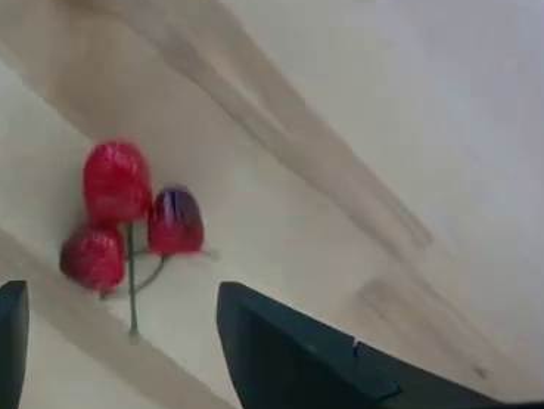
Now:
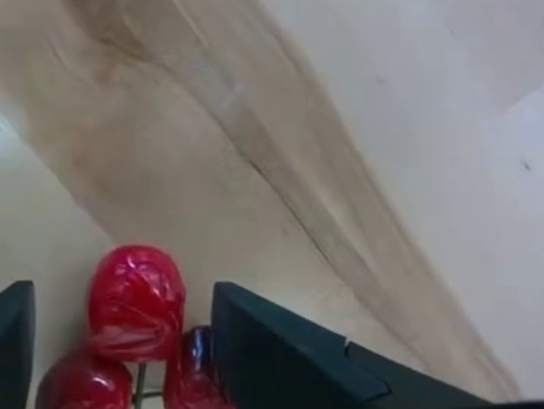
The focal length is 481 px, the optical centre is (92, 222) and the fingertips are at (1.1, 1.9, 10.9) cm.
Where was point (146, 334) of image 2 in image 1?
[128, 200]
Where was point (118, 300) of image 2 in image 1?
[101, 177]
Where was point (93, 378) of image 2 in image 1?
[96, 237]
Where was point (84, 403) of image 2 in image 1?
[93, 256]
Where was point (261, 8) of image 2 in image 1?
out of view
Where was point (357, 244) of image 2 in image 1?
[271, 119]
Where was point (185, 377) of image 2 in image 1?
[161, 222]
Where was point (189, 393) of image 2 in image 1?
[166, 231]
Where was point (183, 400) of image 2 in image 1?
[163, 236]
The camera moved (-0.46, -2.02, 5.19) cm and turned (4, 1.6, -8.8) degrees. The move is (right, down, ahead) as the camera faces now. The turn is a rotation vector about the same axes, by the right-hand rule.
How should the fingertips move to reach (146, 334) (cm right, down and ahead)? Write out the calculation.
Match in image 1: (128, 200)
Lens distortion: small
With the camera's turn undone = (128, 200) rotated by (-4, -1.6, 8.8) degrees = (115, 238)
Parallax in y = 238 - 334 = -96 px
Pixels from centre = 238 - 222 = 16 px
Depth = (focal length * move down - pixels from centre * move ahead) / parallax = (481 * (-2.02) - 16 * 5.19) / (-96) = (-971.62 - 83.04) / (-96) = -1054.66 / (-96) = 11.0 cm
Right of the camera = (x - centre x) * depth / focal length = (146 - 92) * 11.0 / 481 = 1.2 cm
Down from the camera = (y - centre y) * depth / focal length = (334 - 222) * 11.0 / 481 = 2.6 cm
From the fingertips = (right, down, depth) - fingertips = (1.2, 2.6, 11.0) - (1.1, 1.9, 10.9) = (0.1, 0.7, 0.1) cm
If I closed now, would that point be between the fingertips? yes
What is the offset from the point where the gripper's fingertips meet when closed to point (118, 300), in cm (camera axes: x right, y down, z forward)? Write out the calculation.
Match in image 1: (101, 177)
Lens distortion: small
With the camera's turn undone = (101, 177) rotated by (-4, -1.6, 8.8) degrees = (92, 211)
Parallax in y = 211 - 300 = -89 px
Pixels from centre = 211 - 222 = -11 px
Depth = (focal length * move down - pixels from centre * move ahead) / parallax = (481 * (-2.02) - (-11) * 5.19) / (-89) = (-971.62 - (-57.09)) / (-89) = -914.53 / (-89) = 10.3 cm
Right of the camera = (x - centre x) * depth / focal length = (118 - 92) * 10.3 / 481 = 0.6 cm
Down from the camera = (y - centre y) * depth / focal length = (300 - 222) * 10.3 / 481 = 1.7 cm
From the fingertips = (right, down, depth) - fingertips = (0.6, 1.7, 10.3) - (1.1, 1.9, 10.9) = (-0.5, -0.2, -0.6) cm
If I closed now, would that point be between the fingertips? yes
